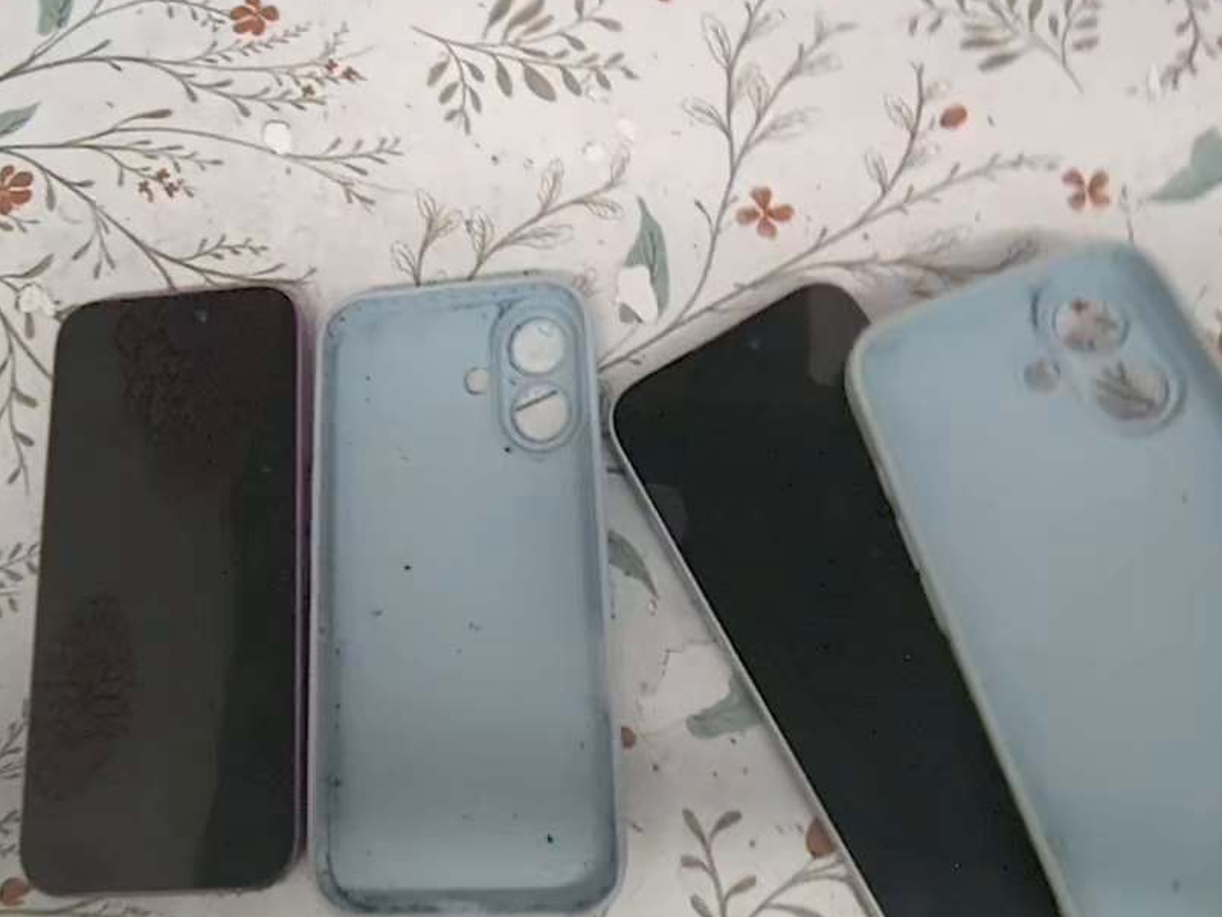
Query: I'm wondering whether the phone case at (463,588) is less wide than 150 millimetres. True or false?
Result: True.
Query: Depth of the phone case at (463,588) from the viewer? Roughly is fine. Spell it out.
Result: Two hundred sixty-four millimetres.
